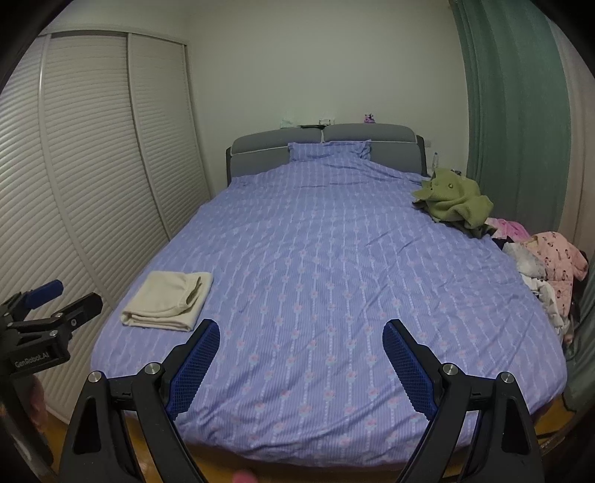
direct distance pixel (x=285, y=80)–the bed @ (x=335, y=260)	2.1 metres.
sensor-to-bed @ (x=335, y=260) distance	0.8 metres.
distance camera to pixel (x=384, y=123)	1.9 metres.
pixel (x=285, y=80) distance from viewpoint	1.8 metres.
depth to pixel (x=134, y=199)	1.4 metres.
